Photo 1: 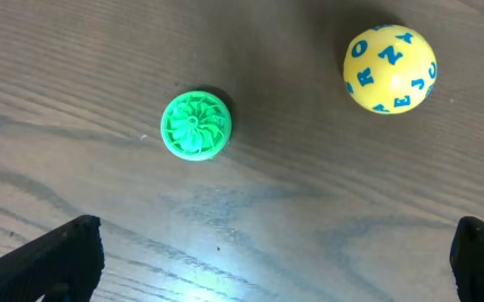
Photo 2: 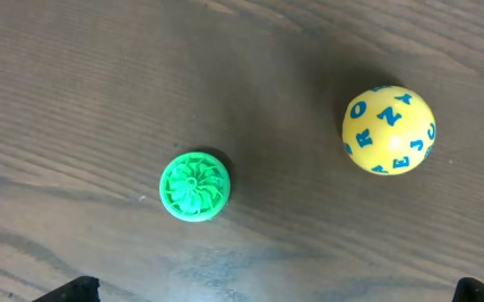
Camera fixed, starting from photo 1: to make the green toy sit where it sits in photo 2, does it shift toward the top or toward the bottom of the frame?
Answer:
toward the bottom
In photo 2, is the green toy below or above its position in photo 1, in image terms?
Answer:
below
